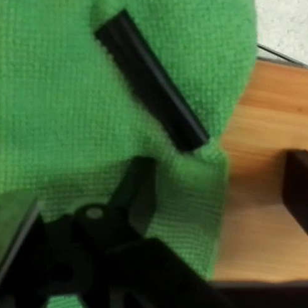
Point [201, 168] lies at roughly 15.8 centimeters from the camera.
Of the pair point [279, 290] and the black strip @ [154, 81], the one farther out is the black strip @ [154, 81].
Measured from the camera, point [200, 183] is 15.9 centimeters away.
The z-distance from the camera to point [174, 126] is 14.7 centimeters.
